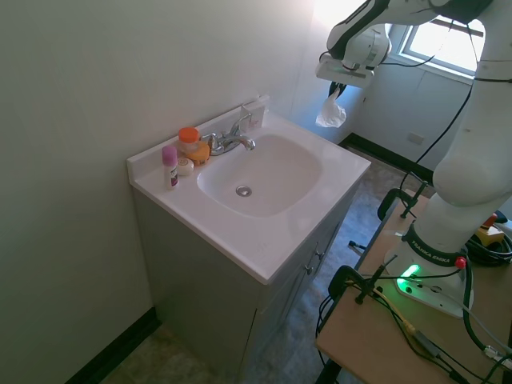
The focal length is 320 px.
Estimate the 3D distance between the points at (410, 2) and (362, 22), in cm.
12.2
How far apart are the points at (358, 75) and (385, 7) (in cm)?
36.6
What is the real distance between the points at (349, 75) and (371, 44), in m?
0.20
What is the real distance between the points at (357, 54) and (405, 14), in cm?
19.2
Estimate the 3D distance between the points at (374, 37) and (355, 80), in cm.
22.0
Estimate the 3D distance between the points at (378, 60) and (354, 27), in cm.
14.9
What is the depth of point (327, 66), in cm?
105.3
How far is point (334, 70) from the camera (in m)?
1.06
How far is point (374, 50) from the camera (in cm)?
88.3
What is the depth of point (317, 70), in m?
1.06
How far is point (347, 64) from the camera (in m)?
1.02
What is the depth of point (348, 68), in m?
1.04
